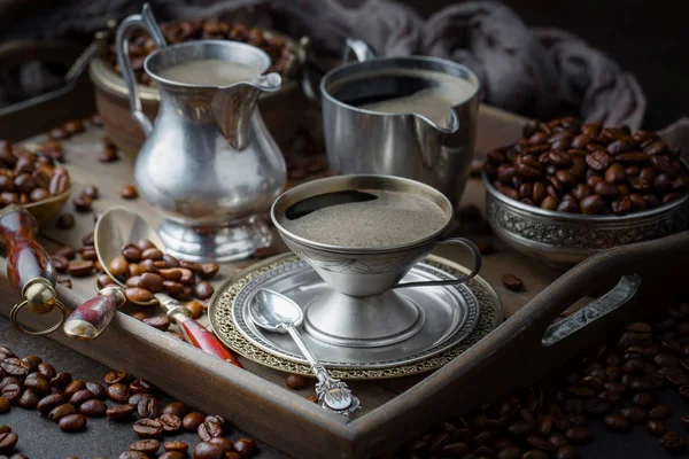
Any idea how wide the silver pitcher at pixel (396,130) is?
0.095m
Teleop here, how wide is the metal coffee cup at pixel (365,270) so I can set the jaws?
0.086m
Estimate the actual length of the silver saucer.
0.125m
Measure the metal bowl of coffee beans at pixel (183,33) for me, longest side.
0.133m
